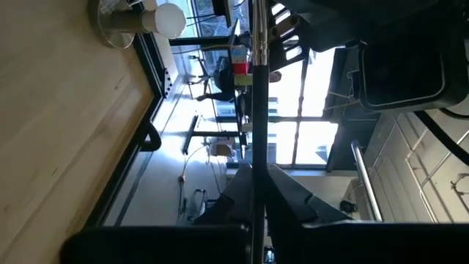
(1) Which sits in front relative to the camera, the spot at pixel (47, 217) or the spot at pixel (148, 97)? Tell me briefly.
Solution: The spot at pixel (47, 217) is in front.
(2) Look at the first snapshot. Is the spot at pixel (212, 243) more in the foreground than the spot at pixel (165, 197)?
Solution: Yes.
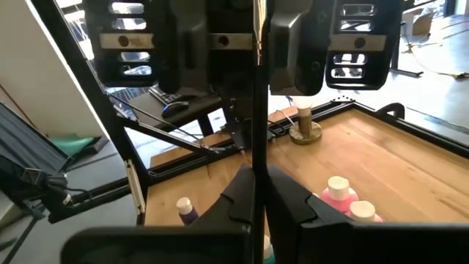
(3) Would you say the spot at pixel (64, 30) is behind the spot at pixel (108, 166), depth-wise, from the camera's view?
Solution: No.
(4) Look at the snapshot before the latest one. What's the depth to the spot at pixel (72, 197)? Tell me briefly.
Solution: The depth is 37.0 cm.
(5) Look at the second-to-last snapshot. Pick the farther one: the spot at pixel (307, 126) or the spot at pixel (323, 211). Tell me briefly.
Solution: The more distant is the spot at pixel (307, 126).
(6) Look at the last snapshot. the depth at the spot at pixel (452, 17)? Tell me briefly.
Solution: It's 413.1 cm away.
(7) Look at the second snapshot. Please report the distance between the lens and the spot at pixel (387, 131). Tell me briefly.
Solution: Depth: 65.9 cm.
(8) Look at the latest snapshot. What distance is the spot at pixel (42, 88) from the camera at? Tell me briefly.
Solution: The depth is 302.9 cm.
